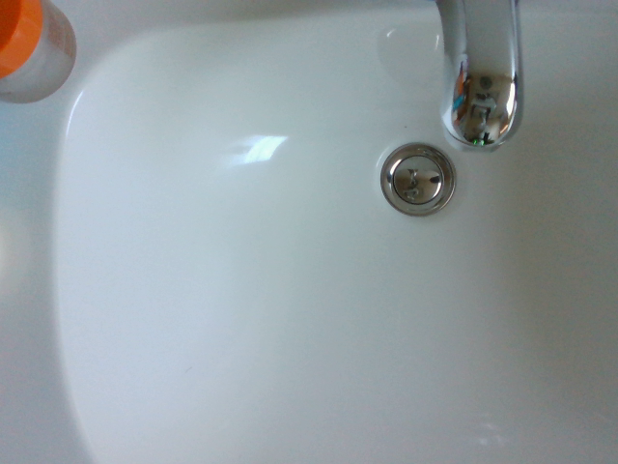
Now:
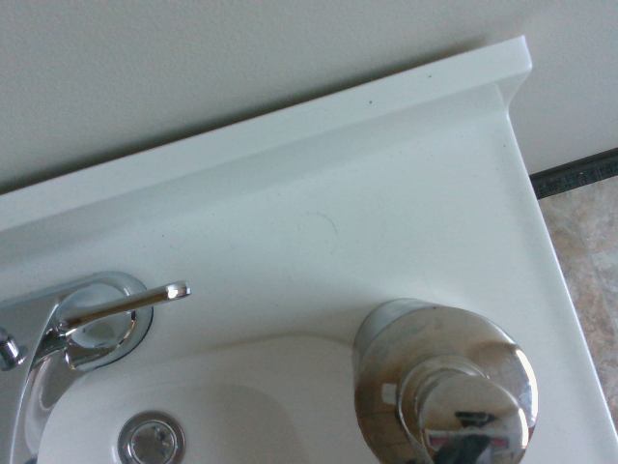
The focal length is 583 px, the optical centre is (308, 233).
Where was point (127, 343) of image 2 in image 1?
out of view
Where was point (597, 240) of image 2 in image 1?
out of view
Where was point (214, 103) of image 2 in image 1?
out of view
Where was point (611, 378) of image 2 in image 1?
out of view
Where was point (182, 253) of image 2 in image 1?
out of view
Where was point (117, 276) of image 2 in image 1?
out of view
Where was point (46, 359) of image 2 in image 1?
out of view
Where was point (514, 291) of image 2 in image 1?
out of view
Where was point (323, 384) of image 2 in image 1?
out of view
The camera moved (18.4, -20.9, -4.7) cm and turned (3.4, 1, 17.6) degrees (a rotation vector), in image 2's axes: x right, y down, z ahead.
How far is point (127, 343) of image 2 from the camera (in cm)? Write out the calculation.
Match in image 1: out of view, so can't triangulate
Estimated depth ≈ 32.4 cm
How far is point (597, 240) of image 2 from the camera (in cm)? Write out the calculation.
Match in image 1: out of view, so can't triangulate
Estimated depth ≈ 121.9 cm
